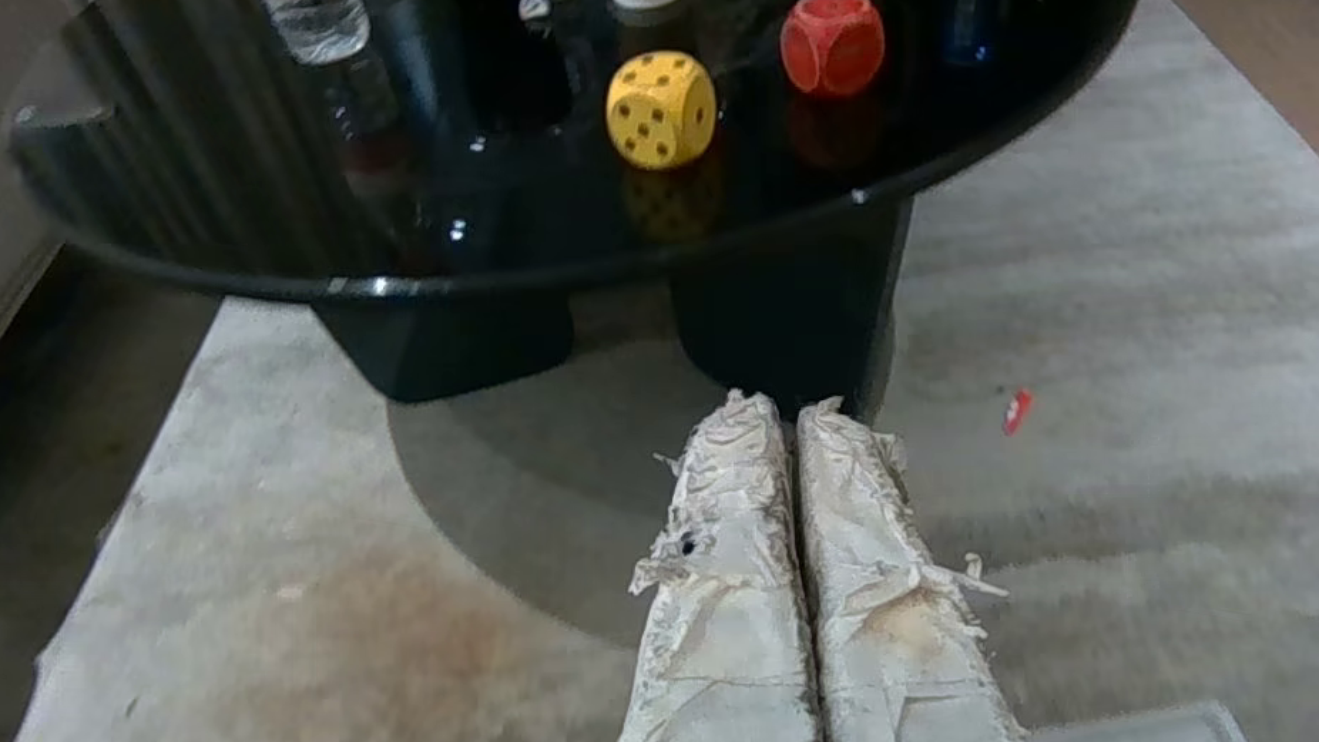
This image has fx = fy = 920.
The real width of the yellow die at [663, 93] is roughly 6cm.
